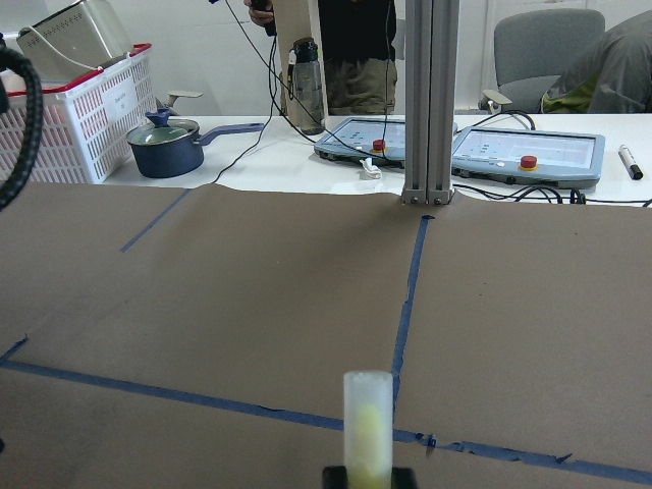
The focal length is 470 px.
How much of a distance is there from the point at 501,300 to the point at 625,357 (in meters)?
0.12

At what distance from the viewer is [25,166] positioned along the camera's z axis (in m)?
0.22

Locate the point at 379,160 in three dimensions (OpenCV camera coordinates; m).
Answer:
(0.114, -0.180, 1.027)

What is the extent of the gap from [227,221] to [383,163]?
0.46m

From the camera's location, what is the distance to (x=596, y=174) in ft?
2.82

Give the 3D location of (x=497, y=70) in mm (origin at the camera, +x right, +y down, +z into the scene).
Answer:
(705, -712, 1947)

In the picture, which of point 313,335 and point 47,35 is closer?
point 313,335

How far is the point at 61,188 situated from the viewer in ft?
2.81

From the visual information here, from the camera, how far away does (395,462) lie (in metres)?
0.35

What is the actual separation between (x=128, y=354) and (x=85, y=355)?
47 millimetres

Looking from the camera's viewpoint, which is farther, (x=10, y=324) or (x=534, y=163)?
(x=534, y=163)

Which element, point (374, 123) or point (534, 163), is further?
point (374, 123)

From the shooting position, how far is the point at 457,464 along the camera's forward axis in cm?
34.7

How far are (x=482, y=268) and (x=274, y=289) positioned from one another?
0.790 feet

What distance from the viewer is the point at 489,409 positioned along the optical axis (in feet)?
1.26

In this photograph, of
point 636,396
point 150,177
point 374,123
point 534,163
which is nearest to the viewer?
point 636,396

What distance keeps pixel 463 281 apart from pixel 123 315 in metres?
0.38

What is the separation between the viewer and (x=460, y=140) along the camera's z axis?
1058 mm

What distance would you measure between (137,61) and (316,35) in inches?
18.82

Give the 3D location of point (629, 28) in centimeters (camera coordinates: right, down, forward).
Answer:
(84.9, -60.5, 131.7)

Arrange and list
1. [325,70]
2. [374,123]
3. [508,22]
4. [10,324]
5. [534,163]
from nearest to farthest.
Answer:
[10,324] → [534,163] → [374,123] → [325,70] → [508,22]

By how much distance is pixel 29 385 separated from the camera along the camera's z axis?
45.1 cm

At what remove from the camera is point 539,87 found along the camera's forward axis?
6.036 ft
